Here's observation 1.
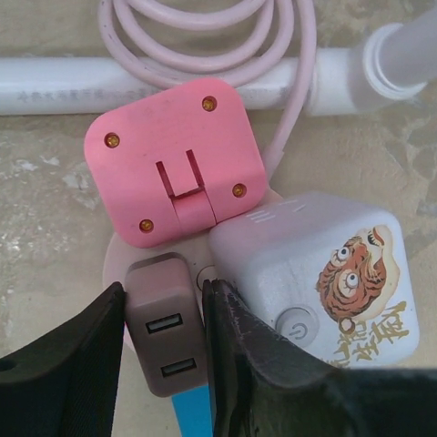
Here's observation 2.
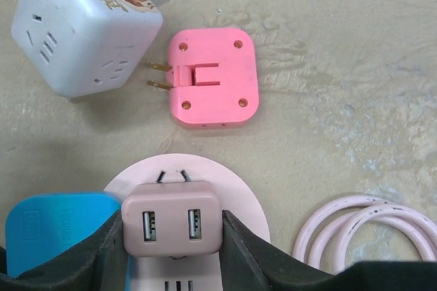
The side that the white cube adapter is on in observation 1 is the right.
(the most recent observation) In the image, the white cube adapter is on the left.
